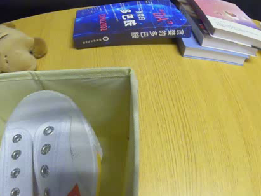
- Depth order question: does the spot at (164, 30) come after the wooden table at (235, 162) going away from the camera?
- yep
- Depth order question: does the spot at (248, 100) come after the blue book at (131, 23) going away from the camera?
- nope
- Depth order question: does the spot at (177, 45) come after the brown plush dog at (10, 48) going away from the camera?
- yep
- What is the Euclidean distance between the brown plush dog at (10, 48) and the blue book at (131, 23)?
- 28.0 cm
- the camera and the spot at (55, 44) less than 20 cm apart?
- nope
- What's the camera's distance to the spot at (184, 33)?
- 46.2 cm
